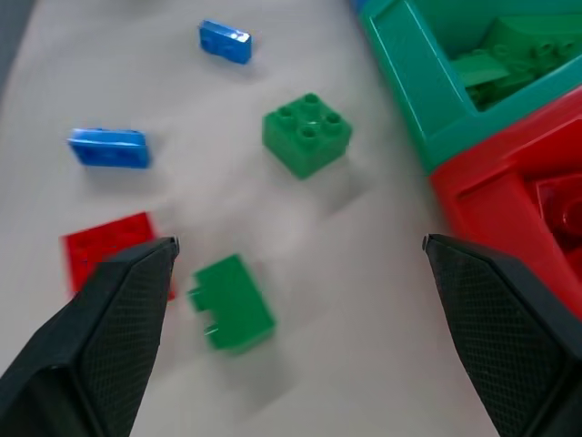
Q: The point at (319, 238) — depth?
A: 164 mm
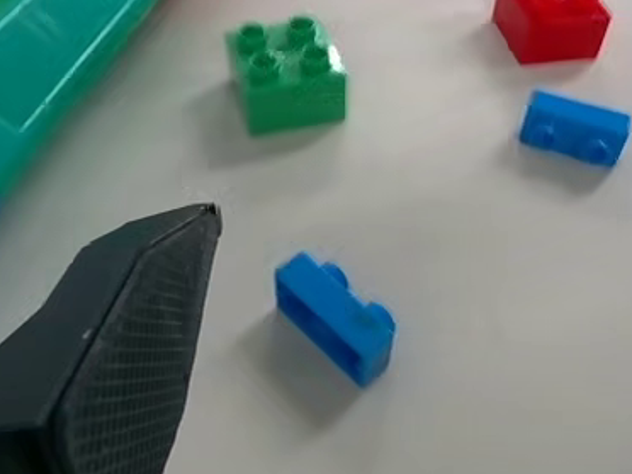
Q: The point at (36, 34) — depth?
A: 184 mm
